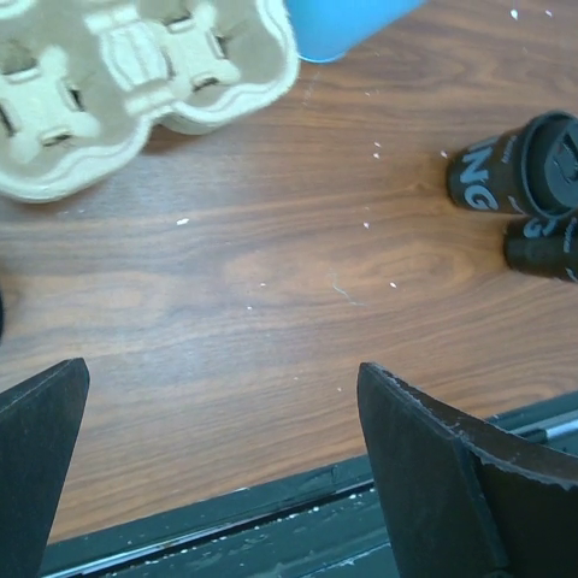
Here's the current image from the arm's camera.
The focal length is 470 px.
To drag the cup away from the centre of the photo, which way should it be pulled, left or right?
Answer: right
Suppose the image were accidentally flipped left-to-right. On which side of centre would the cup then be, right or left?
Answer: left
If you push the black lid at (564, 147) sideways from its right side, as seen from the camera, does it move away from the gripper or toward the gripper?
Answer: toward the gripper
